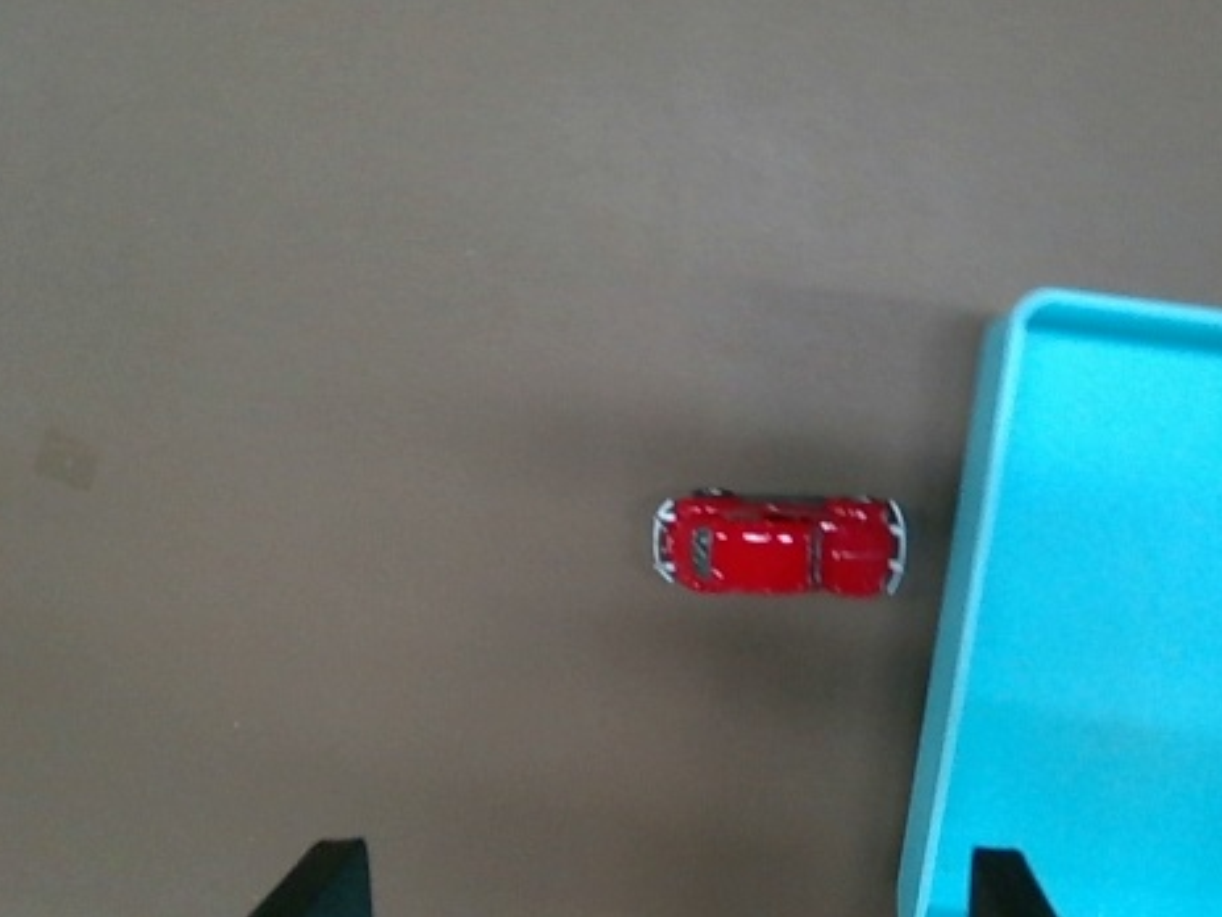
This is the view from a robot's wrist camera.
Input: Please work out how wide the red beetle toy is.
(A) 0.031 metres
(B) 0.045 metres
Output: B
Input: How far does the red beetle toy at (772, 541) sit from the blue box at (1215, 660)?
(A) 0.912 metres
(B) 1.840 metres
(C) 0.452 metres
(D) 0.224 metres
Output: D
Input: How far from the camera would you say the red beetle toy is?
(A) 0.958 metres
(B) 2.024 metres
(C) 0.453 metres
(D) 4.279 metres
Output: C
